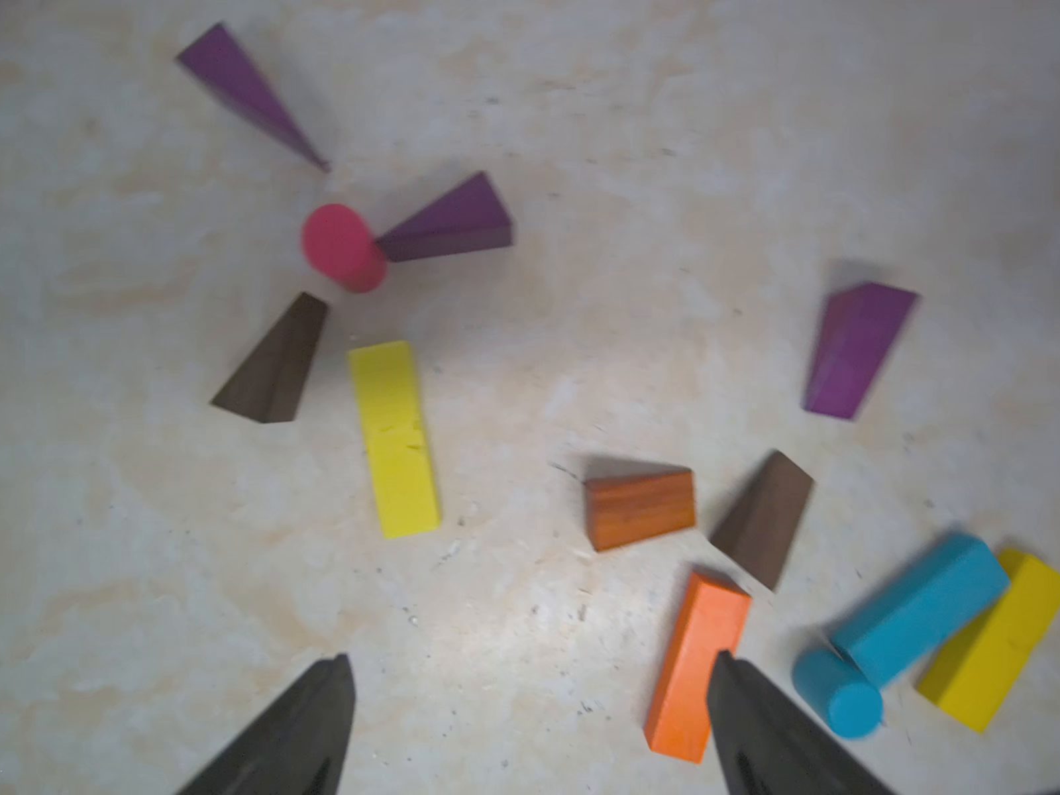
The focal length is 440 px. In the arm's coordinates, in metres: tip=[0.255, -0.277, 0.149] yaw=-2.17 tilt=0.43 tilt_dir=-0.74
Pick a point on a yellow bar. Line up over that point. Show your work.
Yellow bar: pixel (385, 379)
Where the gripper would land: (501, 513)
Gap right in the image: about -0.055 m
Gap up in the image: about 0.065 m
Image right, in the arm's axes = (cos(yaw), sin(yaw)) = (cos(-2.17), sin(-2.17)) = (-0.564, -0.826)
Image up, in the arm's axes = (-sin(yaw), cos(yaw)) = (0.826, -0.564)
Move = gap right * image right + gap up * image up = -0.055 * (-0.564, -0.826) + 0.065 * (0.826, -0.564) = (0.085, 0.009) m
Target = tip + move = (0.255, -0.277) + (0.085, 0.009) = (0.340, -0.268) m
Distance to move = sqrt(0.085^2 + 0.009^2) = 0.085 m
Already lined up (within 0.02 m)? 0.085 >= 0.02, so no
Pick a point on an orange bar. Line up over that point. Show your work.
Orange bar: pixel (717, 605)
Where the gripper would land: (501, 513)
Gap right in the image: about 0.107 m
Gap up in the image: about -0.042 m
Image right, in the arm's axes = (cos(yaw), sin(yaw)) = (cos(-2.17), sin(-2.17)) = (-0.564, -0.826)
Image up, in the arm's axes = (-sin(yaw), cos(yaw)) = (0.826, -0.564)
Move = gap right * image right + gap up * image up = 0.107 * (-0.564, -0.826) + (-0.042) * (0.826, -0.564) = (-0.095, -0.065) m
Target = tip + move = (0.255, -0.277) + (-0.095, -0.065) = (0.160, -0.342) m
Distance to move = sqrt((-0.095)^2 + (-0.065)^2) = 0.115 m
Already lined up (within 0.02 m)? 0.115 >= 0.02, so no
